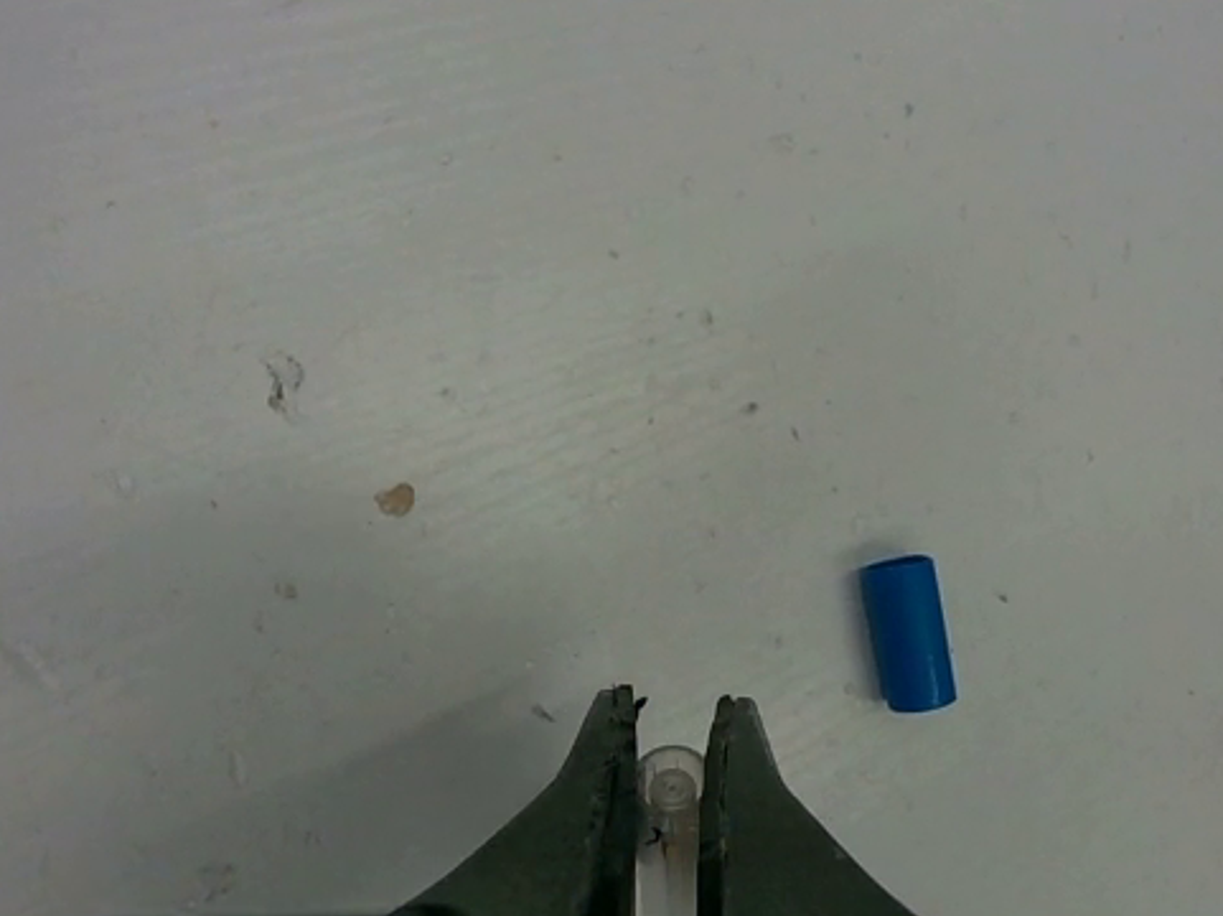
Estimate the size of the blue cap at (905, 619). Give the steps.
Real size ≈ 3.3 cm
Edge pixels: (894, 558), (922, 710)
Size in pixels = √((922 - 894)² + (710 - 558)²) = 155 px
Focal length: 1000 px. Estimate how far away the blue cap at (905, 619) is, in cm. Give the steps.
Distance from the camera = focal length · real size / size in pixels = 1000 · 3.3 / 155 = 21.3 cm
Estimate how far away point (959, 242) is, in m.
0.224
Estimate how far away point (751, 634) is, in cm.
20.3
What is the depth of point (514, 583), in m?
0.184
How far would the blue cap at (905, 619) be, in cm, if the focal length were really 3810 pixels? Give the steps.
Distance from the camera = focal length · real size / size in pixels = 3810 · 3.3 / 155 = 81.1 cm
